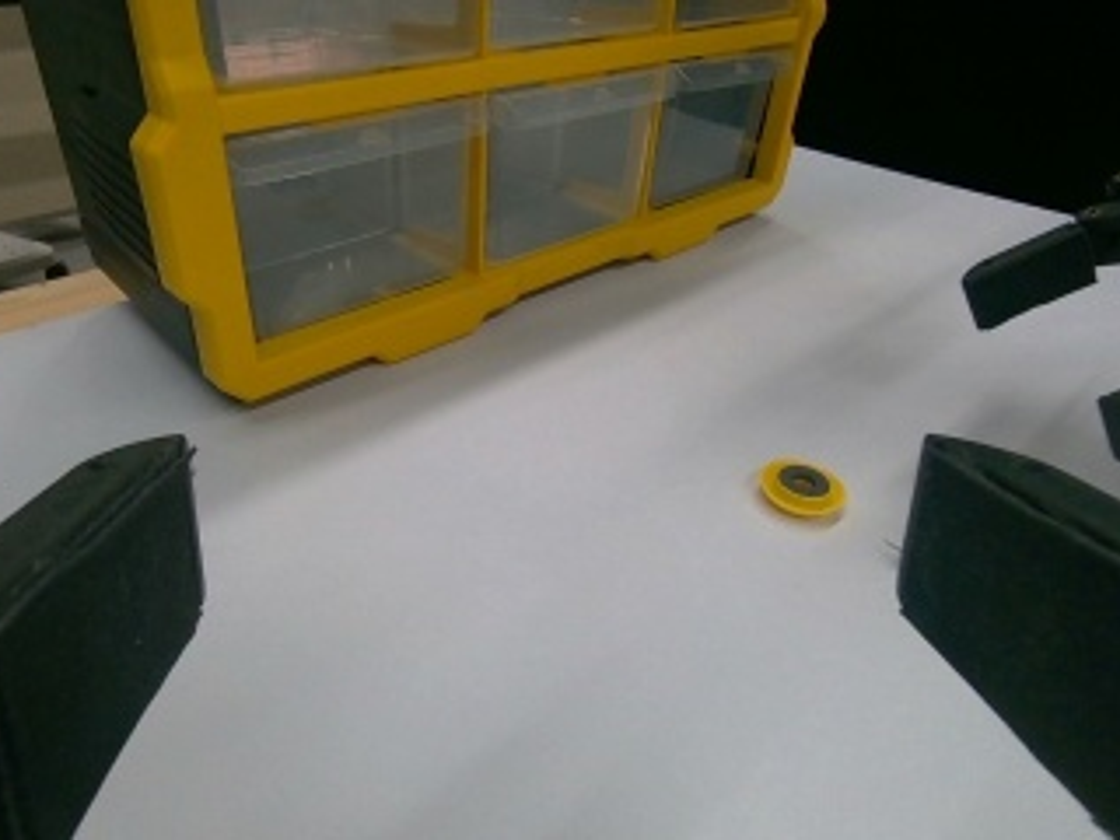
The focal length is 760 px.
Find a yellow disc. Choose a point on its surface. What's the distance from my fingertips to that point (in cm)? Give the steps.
Where the fingertips would meet: pixel (531, 470), depth ≈ 11.4 cm
Yellow disc: pixel (803, 488), depth ≈ 26.8 cm
Ahead = object depth - fingertip depth = 26.8 - 11.4 = 15.4 cm
Right of the fingertips ≈ 10.9 cm
Down from the fingertips ≈ 1.7 cm
Total distance = √(ahead² + right² + down²) = √(15.4² + 10.9² + 1.7²) = 18.9 cm
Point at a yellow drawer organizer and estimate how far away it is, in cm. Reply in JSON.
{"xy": [358, 166], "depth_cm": 30.0}
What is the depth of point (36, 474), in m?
0.275
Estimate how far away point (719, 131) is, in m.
0.451
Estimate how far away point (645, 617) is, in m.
0.226
